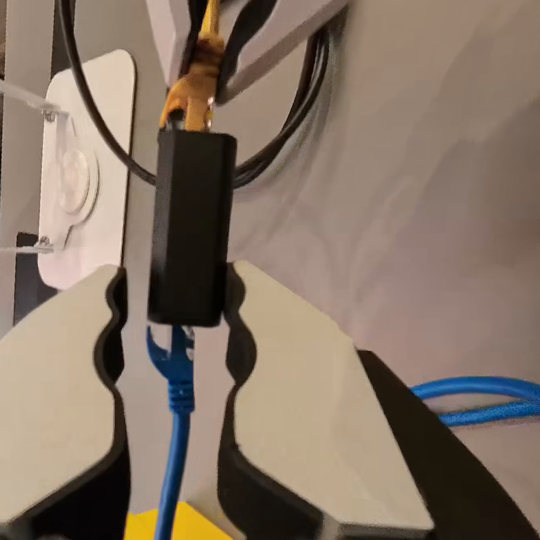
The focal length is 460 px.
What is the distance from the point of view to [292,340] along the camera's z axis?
97mm

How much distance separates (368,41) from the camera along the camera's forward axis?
26.7 centimetres

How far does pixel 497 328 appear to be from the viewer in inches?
8.95

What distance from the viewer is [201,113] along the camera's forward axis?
0.416 feet

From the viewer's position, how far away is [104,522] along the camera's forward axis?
6.7 cm

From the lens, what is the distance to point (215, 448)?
326 millimetres
